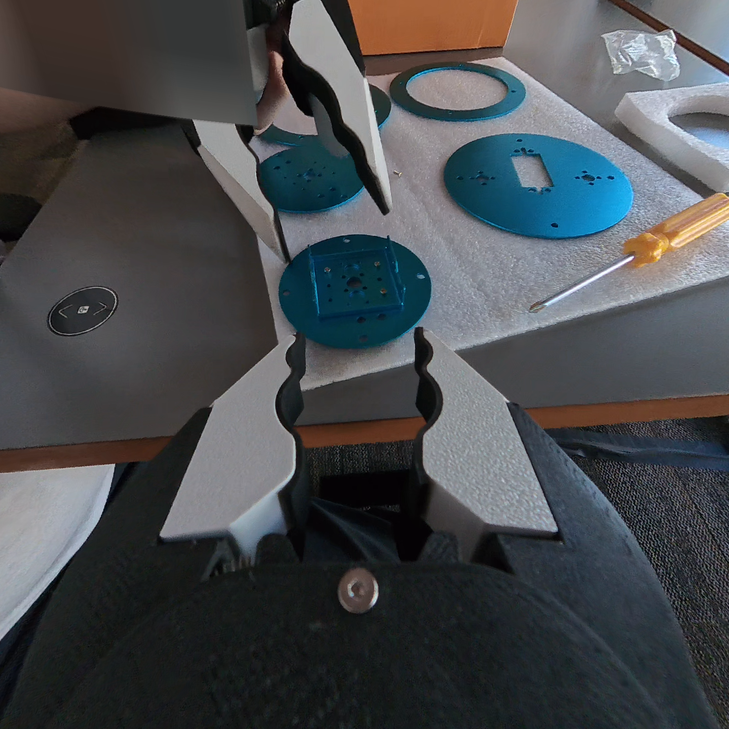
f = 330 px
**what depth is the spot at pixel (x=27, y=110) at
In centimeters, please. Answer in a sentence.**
The depth of the spot at pixel (x=27, y=110) is 25.0 cm.

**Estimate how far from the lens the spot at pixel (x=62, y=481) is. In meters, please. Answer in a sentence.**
The spot at pixel (x=62, y=481) has a depth from the camera of 0.203 m.

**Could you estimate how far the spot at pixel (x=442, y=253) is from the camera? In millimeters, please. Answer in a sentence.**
Measured from the camera, the spot at pixel (x=442, y=253) is 190 mm away.

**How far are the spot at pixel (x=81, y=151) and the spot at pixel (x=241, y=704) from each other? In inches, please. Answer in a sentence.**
The vector from the spot at pixel (x=81, y=151) to the spot at pixel (x=241, y=704) has a length of 14.8 in.

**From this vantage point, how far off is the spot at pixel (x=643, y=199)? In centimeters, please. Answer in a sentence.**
From the lens, the spot at pixel (x=643, y=199) is about 21.0 cm away.

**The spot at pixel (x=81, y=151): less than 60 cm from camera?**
Yep

